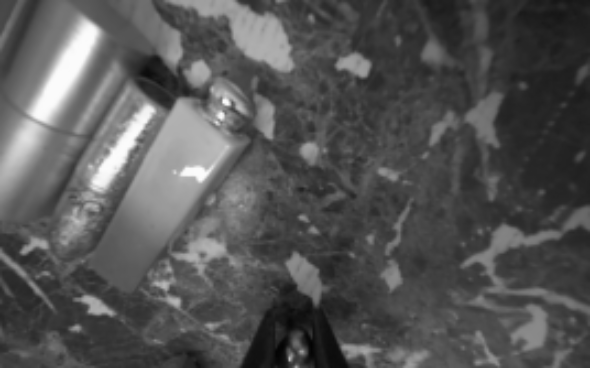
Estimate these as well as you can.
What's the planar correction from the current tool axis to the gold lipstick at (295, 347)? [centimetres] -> The move is 0.1 centimeters to the right and 0.6 centimeters down.
